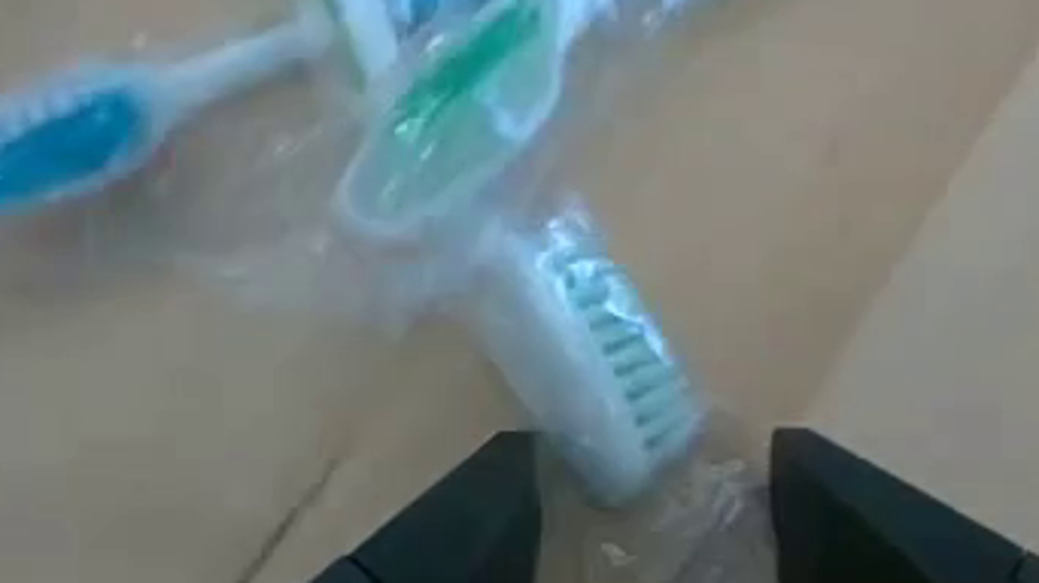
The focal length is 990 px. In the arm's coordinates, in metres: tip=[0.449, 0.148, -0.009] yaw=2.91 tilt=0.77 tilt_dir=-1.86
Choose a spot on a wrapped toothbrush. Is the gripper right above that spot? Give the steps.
Wrapped toothbrush: pixel (572, 338)
Going straight down, the gripper lands at: (662, 457)
Gap right in the picture ≈ -0.011 m
Gap up in the picture ≈ 0.011 m
Picture right, in the arm's axes = (cos(yaw), sin(yaw)) = (cos(2.91), sin(2.91)) = (-0.973, 0.230)
Picture up, in the arm's axes = (-sin(yaw), cos(yaw)) = (-0.230, -0.973)
Move = gap right · picture right + gap up · picture up = -0.011 · (-0.973, 0.230) + 0.011 · (-0.230, -0.973) = (0.008, -0.013) m
Goal = tip + move = (0.449, 0.148) + (0.008, -0.013) = (0.457, 0.135) m
Length of the move = √(0.008² + (-0.013)²) = 0.015 m
Lined up (within 0.02 m)? 0.015 < 0.02, so yes
